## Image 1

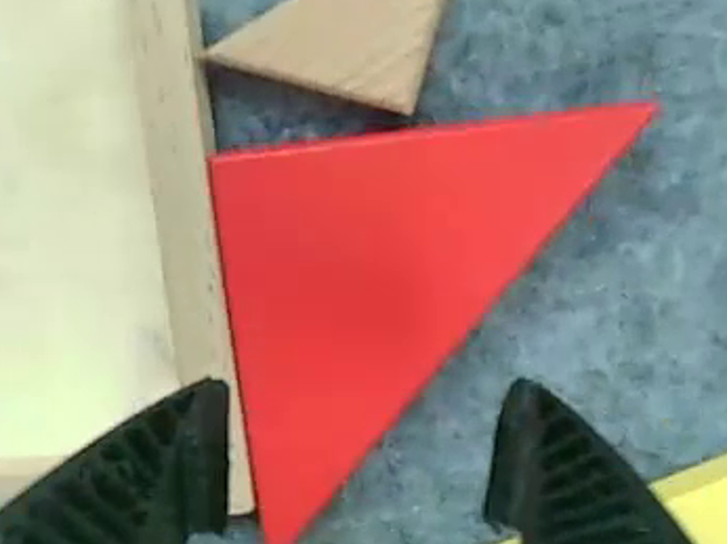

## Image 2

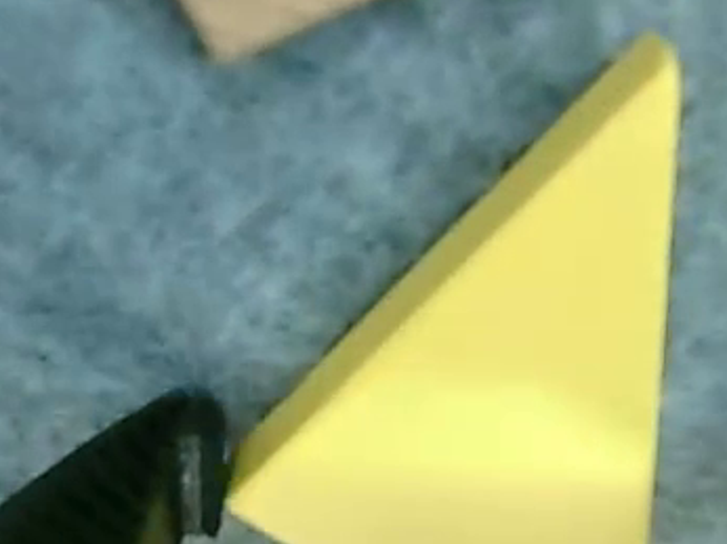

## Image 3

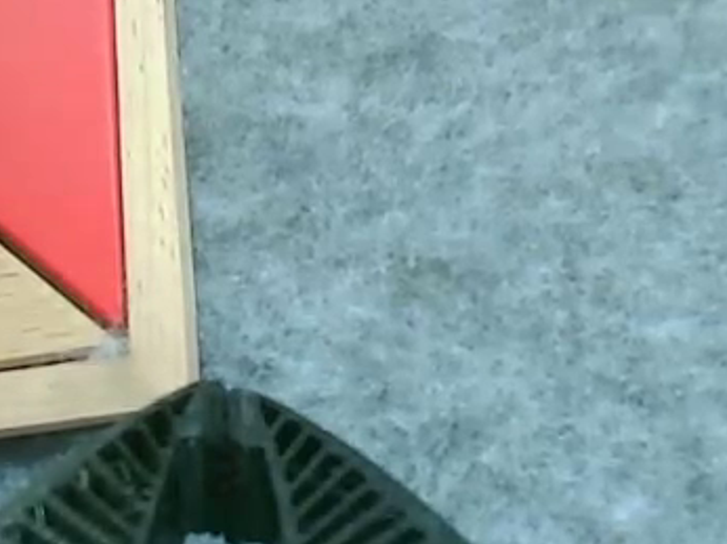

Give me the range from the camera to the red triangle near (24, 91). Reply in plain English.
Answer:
In camera coordinates, the red triangle near (24, 91) has a depth of 0.16 metres.
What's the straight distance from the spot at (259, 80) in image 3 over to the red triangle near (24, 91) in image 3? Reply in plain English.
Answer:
As the crow flies, the spot at (259, 80) in image 3 to the red triangle near (24, 91) in image 3 is 0.04 metres.
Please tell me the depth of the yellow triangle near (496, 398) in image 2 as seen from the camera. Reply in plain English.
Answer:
Judging by eye, the yellow triangle near (496, 398) in image 2 is 0.10 metres from the camera.
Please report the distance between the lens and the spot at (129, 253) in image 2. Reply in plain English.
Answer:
The camera sees the spot at (129, 253) in image 2 at a depth of 0.10 metres.
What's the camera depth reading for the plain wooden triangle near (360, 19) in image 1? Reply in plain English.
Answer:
From where the picture was taken, the plain wooden triangle near (360, 19) in image 1 is about 0.14 metres away.
